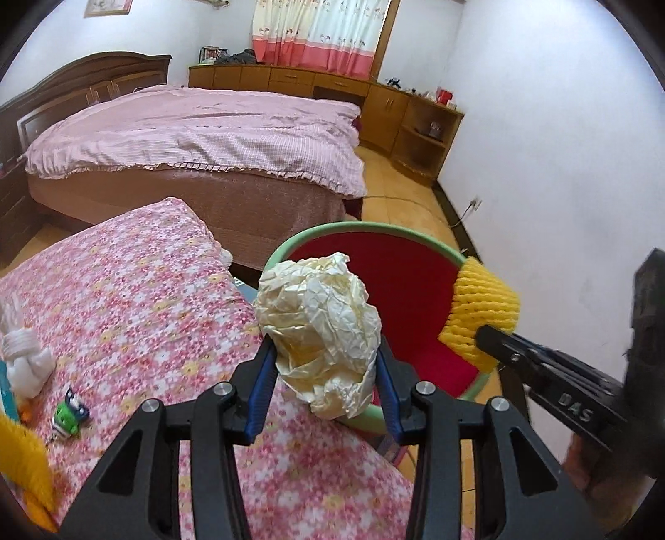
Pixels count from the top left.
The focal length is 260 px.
3D distance between the spot at (245, 353) and the spot at (112, 312) (mm): 137
camera proximity the spot at (399, 175) vs the spot at (289, 223): spot at (289, 223)
the spot at (266, 483)/the spot at (474, 317) farther from lens: spot at (474, 317)
line length the spot at (399, 175) to the spot at (474, 317) (mm): 2328
depth at the spot at (245, 353) (mm): 177
the spot at (468, 239)/the spot at (112, 312) farther from lens: spot at (468, 239)
measured distance the spot at (266, 483) to the spot at (468, 239) (mm): 1626
